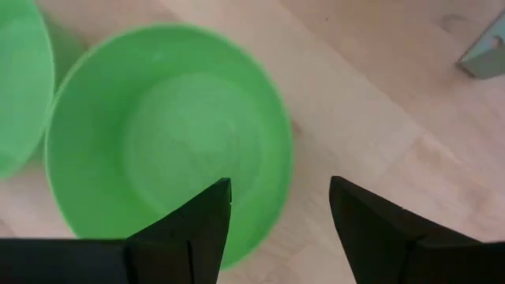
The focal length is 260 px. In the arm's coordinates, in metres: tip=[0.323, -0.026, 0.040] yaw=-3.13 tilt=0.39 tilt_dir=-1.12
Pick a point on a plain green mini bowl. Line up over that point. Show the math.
Plain green mini bowl: pixel (170, 121)
Spot straight below the gripper: (281, 179)
Error right in the picture ~ -0.064 m
Error up in the picture ~ 0.031 m
Picture right, in the arm's axes = (cos(yaw), sin(yaw)) = (cos(-3.13), sin(-3.13)) = (-1.000, -0.012)
Picture up, in the arm's axes = (-sin(yaw), cos(yaw)) = (0.012, -1.000)
Move = error right * picture right + error up * picture up = -0.064 * (-1.000, -0.012) + 0.031 * (0.012, -1.000) = (0.064, -0.030) m
Goal = tip + move = (0.323, -0.026) + (0.064, -0.030) = (0.387, -0.056) m
Length of the move = sqrt(0.064**2 + (-0.030)**2) = 0.071 m
Lined up before the move (within 0.02 m)? 0.071 >= 0.02, so no
